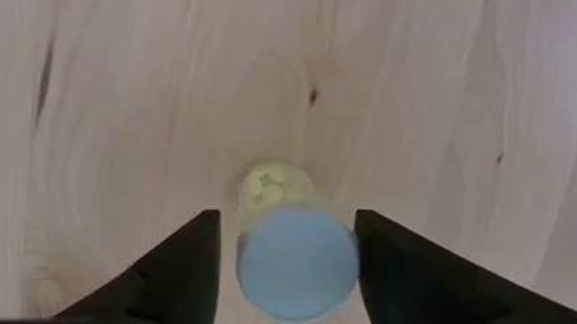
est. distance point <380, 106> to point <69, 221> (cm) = 11.6
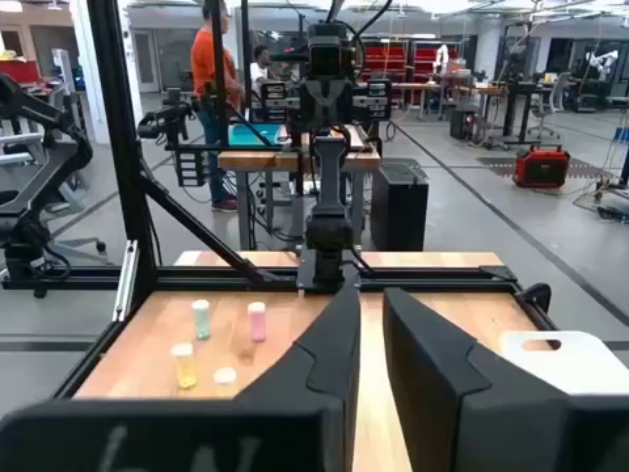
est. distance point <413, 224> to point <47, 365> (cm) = 187.6
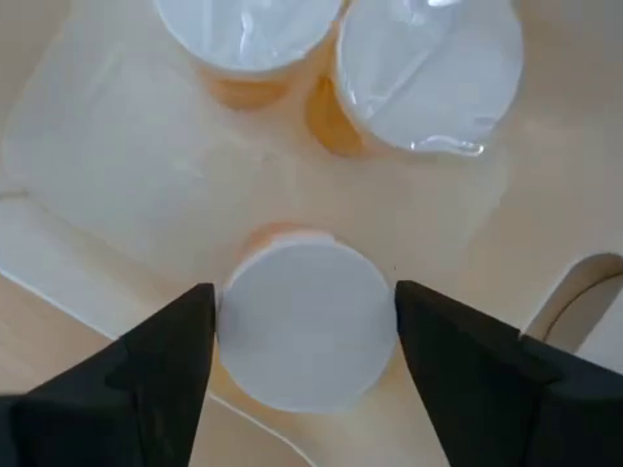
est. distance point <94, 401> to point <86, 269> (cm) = 12.7
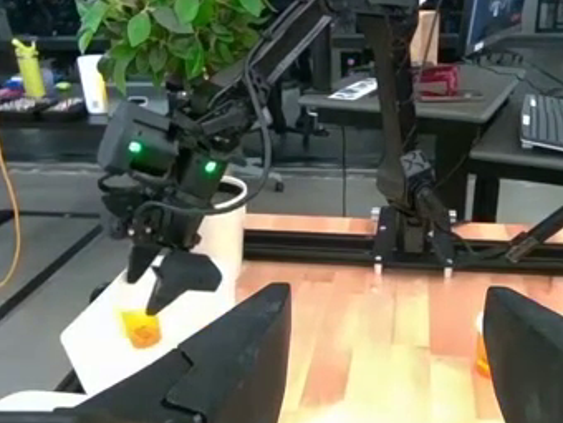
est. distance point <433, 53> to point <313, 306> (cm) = 98.1
